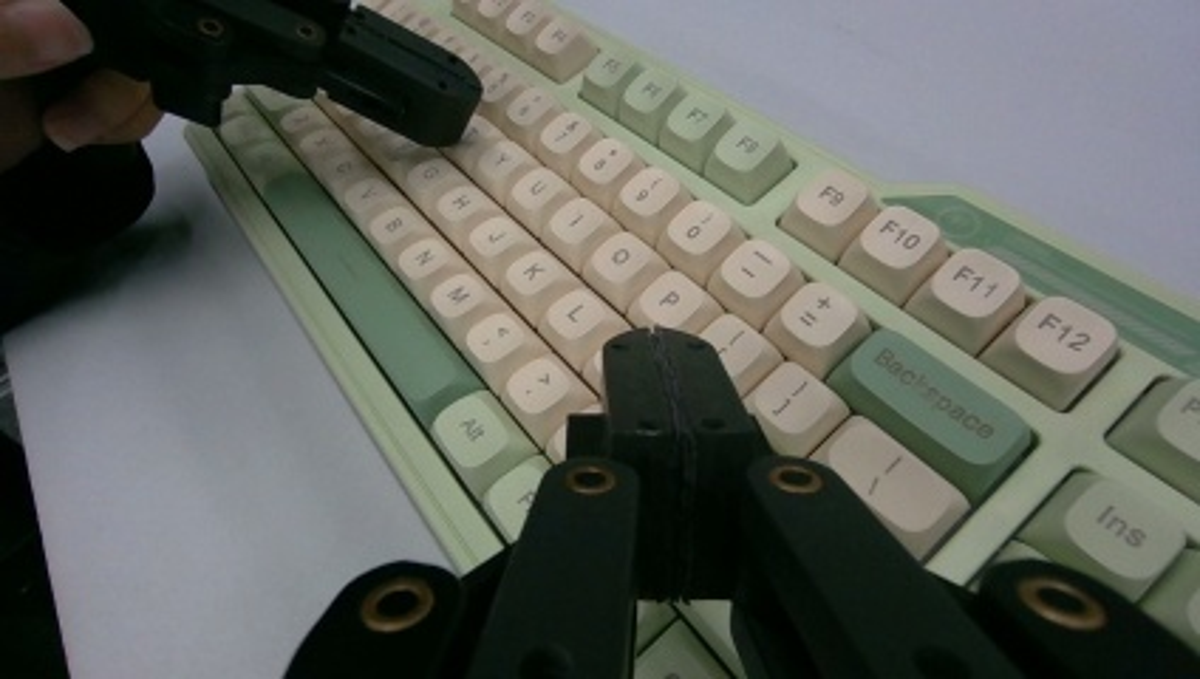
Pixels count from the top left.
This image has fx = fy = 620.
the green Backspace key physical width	1.7 centimetres
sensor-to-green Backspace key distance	12.1 centimetres
